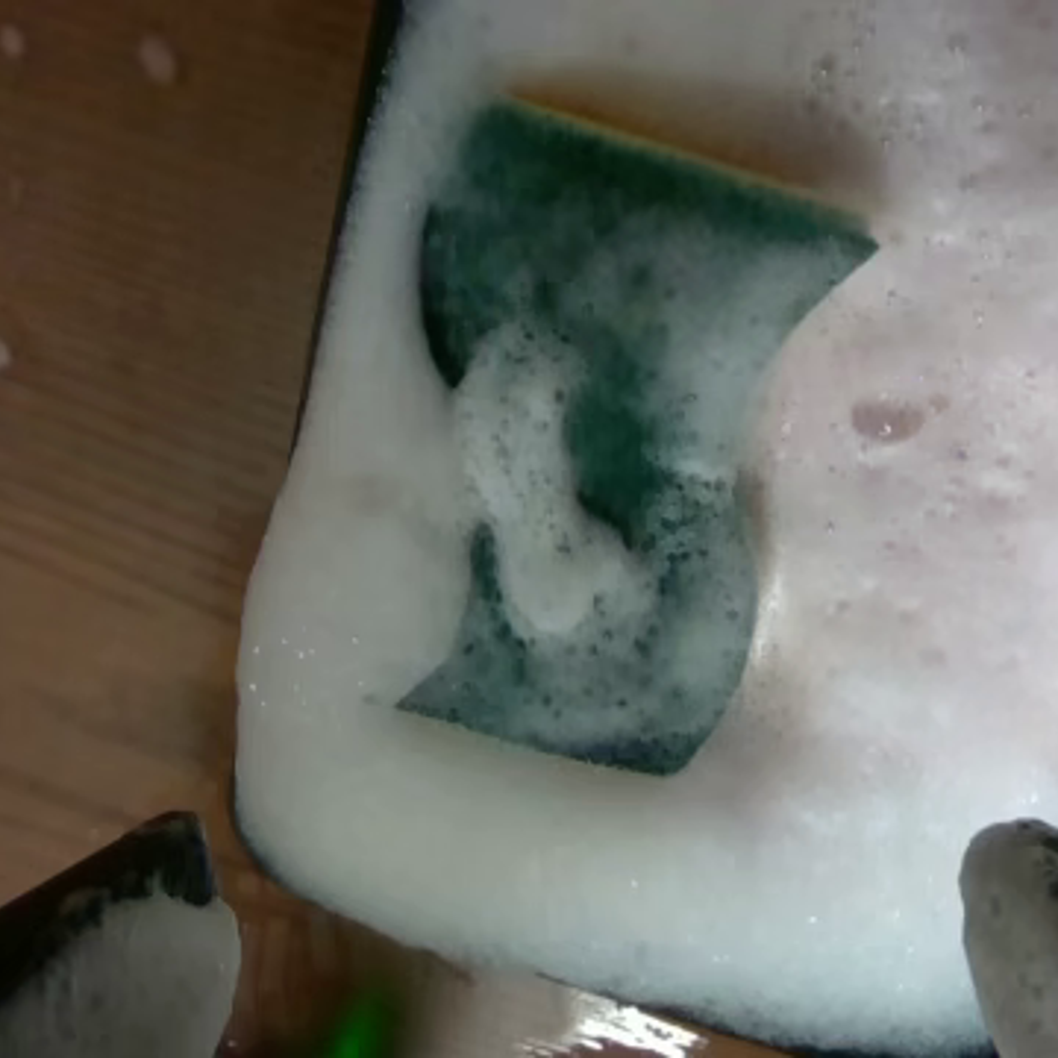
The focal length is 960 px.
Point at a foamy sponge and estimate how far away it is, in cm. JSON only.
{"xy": [630, 265], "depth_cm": 15.3}
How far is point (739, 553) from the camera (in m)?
0.172
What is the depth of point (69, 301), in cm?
20.3
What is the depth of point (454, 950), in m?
0.210
